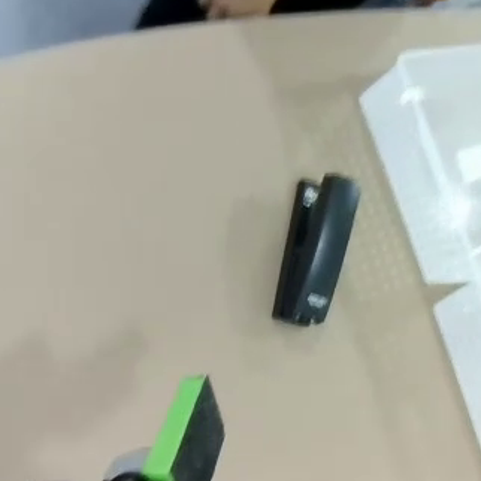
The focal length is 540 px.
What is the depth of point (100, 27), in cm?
130.3
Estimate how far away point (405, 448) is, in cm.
46.2
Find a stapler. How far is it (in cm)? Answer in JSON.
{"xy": [315, 250], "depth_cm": 40.0}
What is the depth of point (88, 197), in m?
0.359
